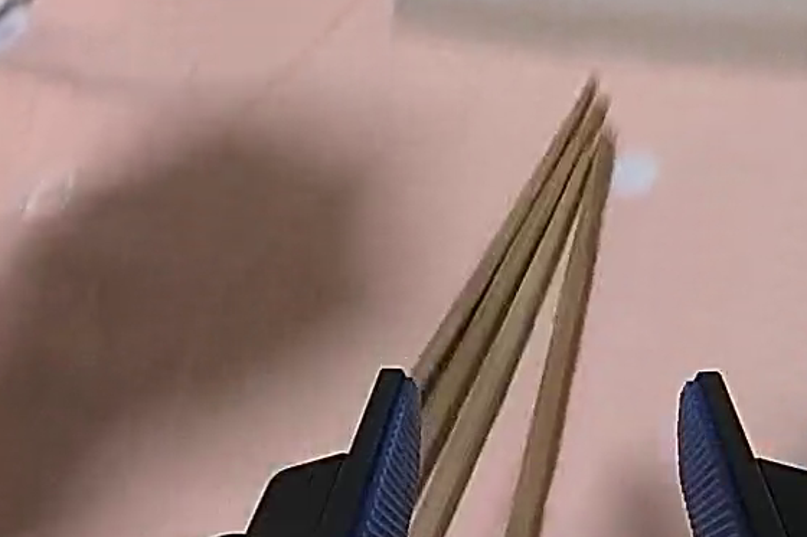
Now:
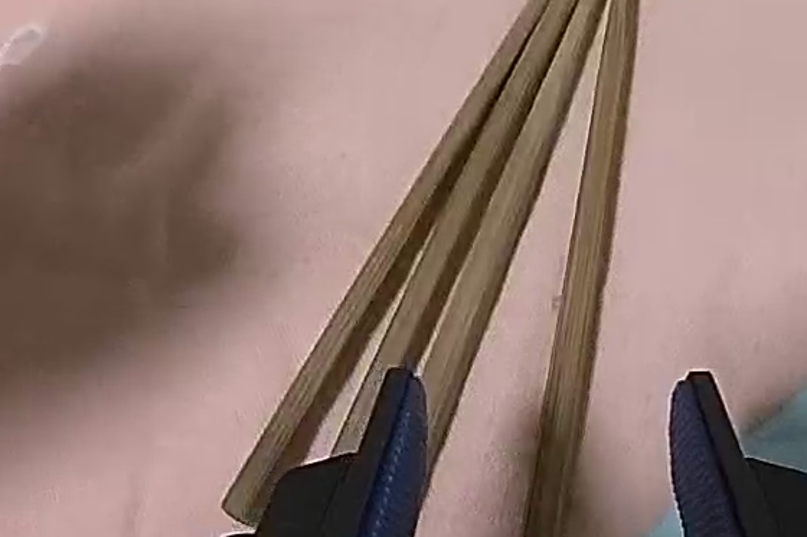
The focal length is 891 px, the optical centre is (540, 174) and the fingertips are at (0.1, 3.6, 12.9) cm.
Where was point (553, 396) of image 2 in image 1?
out of view
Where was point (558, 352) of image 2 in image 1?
[509, 536]
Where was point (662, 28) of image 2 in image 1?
[621, 246]
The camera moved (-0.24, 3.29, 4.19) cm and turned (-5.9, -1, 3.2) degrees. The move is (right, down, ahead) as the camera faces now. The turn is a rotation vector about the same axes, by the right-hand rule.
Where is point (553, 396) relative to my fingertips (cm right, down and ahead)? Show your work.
Match in image 1: out of view, so can't triangulate
Estimated depth ≈ 16.6 cm
Right of the camera = (x - centre x) · depth / focal length = (553 - 540) · 16.6 / 891 = 0.2 cm
Down from the camera = (y - centre y) · depth / focal length = (396 - 174) · 16.6 / 891 = 4.1 cm
From the fingertips = (right, down, depth) - fingertips = (0.2, 4.1, 16.6) - (0.1, 3.6, 12.9) = (0.1, 0.5, 3.7) cm
Between the fingers? no
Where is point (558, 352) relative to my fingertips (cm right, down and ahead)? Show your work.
Match in image 1: (509, 536)
Lens distortion: too large to triangulate
Estimated depth ≈ 17.2 cm
Right of the camera = (x - centre x) · depth / focal length = (558 - 540) · 17.2 / 891 = 0.3 cm
Down from the camera = (y - centre y) · depth / focal length = (352 - 174) · 17.2 / 891 = 3.4 cm
From the fingertips = (right, down, depth) - fingertips = (0.3, 3.4, 17.2) - (0.1, 3.6, 12.9) = (0.2, -0.2, 4.3) cm
Between the fingers? no
